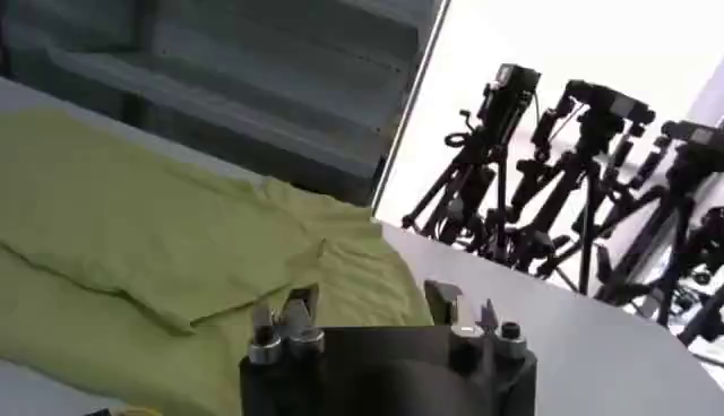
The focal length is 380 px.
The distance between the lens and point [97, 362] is twenty-one centimetres.
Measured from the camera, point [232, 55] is one hundred twenty-four centimetres away.
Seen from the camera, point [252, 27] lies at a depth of one hundred twenty centimetres.
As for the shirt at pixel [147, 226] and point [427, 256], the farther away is point [427, 256].
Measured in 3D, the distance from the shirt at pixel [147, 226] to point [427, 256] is thirty centimetres.
